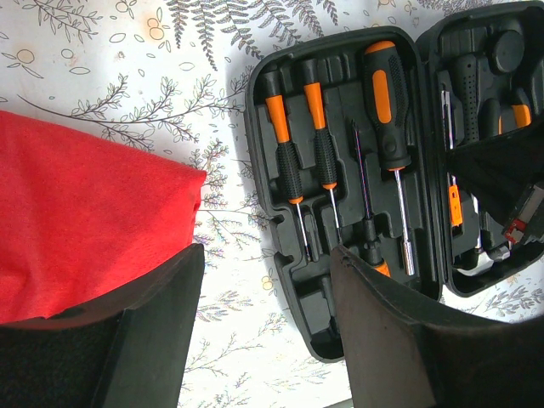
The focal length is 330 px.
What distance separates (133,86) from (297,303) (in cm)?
19.8

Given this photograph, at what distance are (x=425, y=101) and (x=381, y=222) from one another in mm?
103

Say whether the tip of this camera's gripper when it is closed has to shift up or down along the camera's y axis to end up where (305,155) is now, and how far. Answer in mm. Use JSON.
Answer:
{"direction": "up", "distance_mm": 57}

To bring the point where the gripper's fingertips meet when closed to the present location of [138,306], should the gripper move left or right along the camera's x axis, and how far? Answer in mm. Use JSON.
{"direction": "left", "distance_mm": 29}

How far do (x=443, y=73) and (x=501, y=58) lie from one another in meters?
0.067

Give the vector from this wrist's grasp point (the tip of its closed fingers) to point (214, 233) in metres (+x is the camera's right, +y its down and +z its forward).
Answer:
(-0.042, 0.000, 0.108)

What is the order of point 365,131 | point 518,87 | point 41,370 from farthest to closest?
point 518,87 → point 365,131 → point 41,370

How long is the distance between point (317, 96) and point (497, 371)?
0.214m

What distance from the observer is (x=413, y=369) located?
0.064 m

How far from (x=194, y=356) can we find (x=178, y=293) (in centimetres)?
19.1

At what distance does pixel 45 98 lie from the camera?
0.663 ft

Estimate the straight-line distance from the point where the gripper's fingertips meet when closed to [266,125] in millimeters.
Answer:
112

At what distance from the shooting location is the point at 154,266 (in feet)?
0.706

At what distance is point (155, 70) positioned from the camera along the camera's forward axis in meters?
0.220

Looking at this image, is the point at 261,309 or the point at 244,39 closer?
the point at 244,39

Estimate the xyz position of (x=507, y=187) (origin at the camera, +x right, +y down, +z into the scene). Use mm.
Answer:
(165, -15, 230)

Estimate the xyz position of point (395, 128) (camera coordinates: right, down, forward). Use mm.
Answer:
(94, -62, 256)

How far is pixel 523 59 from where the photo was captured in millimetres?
300

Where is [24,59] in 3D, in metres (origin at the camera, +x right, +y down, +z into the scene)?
(-0.149, -0.090, 0.195)

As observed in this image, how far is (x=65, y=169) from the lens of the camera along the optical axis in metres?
0.196

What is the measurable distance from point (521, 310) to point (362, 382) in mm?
427

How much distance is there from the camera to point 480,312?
384mm

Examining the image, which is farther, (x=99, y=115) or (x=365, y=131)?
(x=365, y=131)

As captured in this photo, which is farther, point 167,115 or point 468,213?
point 468,213

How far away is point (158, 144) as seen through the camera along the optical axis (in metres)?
0.230

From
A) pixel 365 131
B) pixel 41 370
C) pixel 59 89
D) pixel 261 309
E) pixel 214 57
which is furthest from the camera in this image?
pixel 261 309

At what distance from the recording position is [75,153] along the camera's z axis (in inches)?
7.81
